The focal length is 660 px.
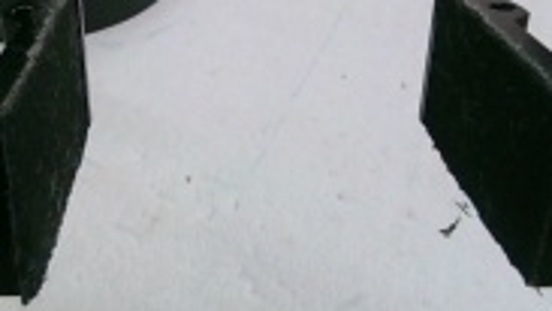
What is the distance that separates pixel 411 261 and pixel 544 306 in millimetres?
41

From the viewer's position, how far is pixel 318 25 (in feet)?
1.040

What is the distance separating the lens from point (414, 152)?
0.857 feet

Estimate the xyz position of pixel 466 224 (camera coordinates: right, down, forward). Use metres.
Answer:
(0.064, 0.023, 0.238)

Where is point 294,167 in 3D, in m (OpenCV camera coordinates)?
(0.006, 0.004, 0.251)

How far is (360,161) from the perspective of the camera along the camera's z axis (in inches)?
10.05

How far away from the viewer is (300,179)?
0.807 feet

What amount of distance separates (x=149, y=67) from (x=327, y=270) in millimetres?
122

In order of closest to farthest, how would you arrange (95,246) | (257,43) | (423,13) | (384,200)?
(95,246) → (384,200) → (257,43) → (423,13)

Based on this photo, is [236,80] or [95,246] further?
[236,80]

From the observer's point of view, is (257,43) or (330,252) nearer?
(330,252)

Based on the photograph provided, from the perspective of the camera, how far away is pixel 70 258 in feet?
0.701

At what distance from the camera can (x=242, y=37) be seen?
0.306 metres

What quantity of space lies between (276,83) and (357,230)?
8.1 centimetres

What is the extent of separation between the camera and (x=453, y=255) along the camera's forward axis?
22.9cm

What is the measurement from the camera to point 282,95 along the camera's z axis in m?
0.279

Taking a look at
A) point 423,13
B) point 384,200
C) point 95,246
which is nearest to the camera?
point 95,246

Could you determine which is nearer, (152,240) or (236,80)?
(152,240)

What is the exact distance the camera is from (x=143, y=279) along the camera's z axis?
0.211 m

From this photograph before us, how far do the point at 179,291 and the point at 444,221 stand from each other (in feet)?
0.312

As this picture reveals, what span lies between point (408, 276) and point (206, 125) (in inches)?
3.74

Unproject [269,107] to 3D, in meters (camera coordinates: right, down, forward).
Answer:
(-0.003, -0.020, 0.273)

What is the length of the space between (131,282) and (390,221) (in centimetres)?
9.1
